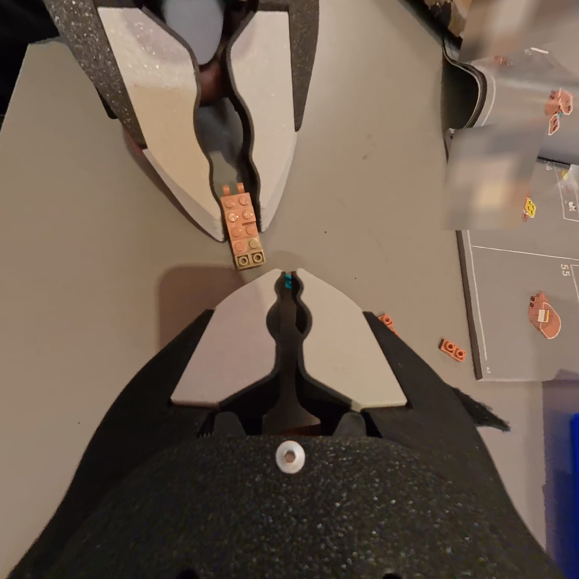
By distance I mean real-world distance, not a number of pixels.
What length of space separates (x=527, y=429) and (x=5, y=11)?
41.0cm

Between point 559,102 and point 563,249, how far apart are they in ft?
0.358

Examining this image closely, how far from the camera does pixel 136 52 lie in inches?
3.44

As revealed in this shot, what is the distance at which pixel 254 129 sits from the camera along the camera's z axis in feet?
0.371

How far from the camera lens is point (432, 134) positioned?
0.660ft

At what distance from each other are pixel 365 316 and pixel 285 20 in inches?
4.80

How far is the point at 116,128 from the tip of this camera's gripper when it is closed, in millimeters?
140

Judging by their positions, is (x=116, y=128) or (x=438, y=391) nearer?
(x=438, y=391)

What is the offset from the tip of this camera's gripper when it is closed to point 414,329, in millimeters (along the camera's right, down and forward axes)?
(83, 36, 17)

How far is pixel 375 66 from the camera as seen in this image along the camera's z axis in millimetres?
205

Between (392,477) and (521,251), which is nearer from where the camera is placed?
(392,477)

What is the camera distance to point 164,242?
0.467 ft

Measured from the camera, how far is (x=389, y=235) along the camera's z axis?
0.172 metres

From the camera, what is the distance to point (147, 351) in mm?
129

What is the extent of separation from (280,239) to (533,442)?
0.696 ft

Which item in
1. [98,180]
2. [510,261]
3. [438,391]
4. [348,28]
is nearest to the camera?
[438,391]

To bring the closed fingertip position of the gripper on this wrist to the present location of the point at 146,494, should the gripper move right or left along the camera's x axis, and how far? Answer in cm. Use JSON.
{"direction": "left", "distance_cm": 2.6}

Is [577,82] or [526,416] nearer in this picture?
[526,416]

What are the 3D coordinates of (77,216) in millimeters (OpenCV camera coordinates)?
(-119, -41, 136)

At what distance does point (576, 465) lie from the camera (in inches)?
6.20

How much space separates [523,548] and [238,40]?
0.538ft

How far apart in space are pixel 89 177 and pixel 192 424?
0.158m

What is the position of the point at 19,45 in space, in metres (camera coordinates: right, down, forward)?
(-0.166, -0.150, 0.149)

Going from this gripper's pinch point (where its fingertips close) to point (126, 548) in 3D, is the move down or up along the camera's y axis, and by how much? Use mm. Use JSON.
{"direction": "down", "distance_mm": 51}

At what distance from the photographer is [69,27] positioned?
80 millimetres

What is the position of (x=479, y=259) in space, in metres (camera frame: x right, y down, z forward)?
(0.141, -0.022, 0.179)

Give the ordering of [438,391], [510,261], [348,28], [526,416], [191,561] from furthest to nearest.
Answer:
[348,28] → [510,261] → [526,416] → [438,391] → [191,561]
